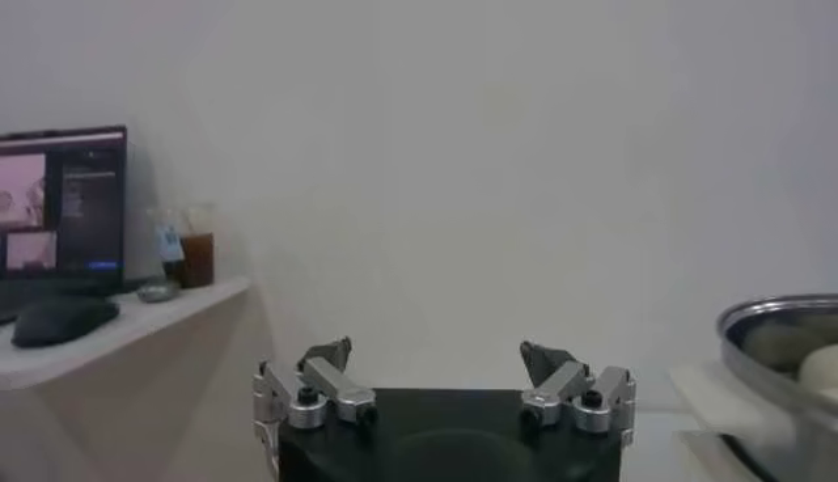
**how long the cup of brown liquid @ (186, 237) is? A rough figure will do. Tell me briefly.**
I'd say 0.12 metres.

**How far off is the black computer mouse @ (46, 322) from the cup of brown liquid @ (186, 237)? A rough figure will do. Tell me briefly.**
About 0.22 metres, straight-line.

